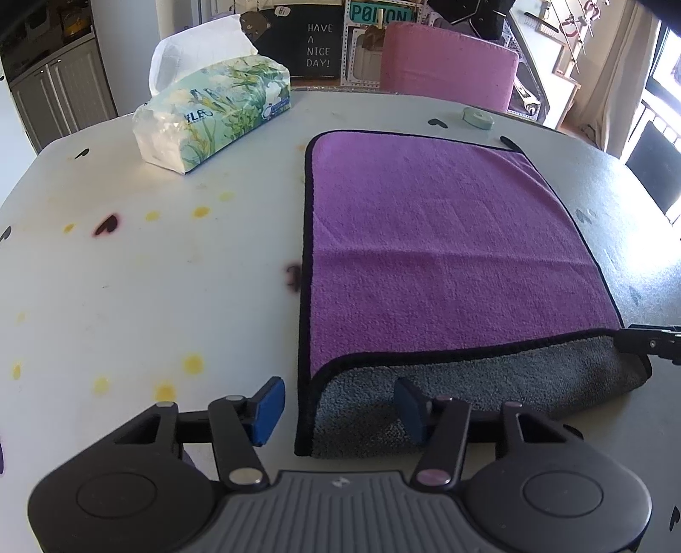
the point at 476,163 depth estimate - 0.31 meters
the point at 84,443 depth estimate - 0.14 meters
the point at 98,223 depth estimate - 0.24 meters
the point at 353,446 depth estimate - 0.15 meters
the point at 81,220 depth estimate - 0.24 meters
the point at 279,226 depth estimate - 0.24 meters
